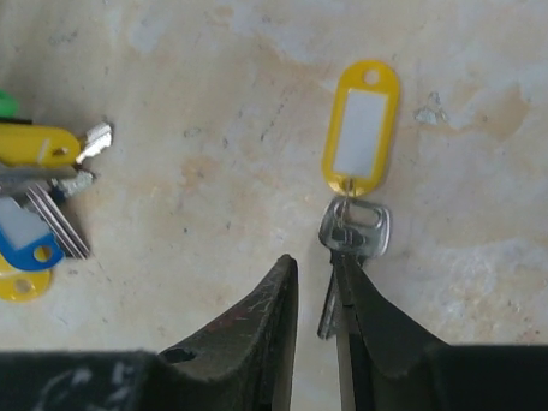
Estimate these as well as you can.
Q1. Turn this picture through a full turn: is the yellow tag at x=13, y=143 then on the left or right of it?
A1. left

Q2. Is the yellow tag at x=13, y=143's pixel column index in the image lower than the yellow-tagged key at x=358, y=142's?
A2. yes

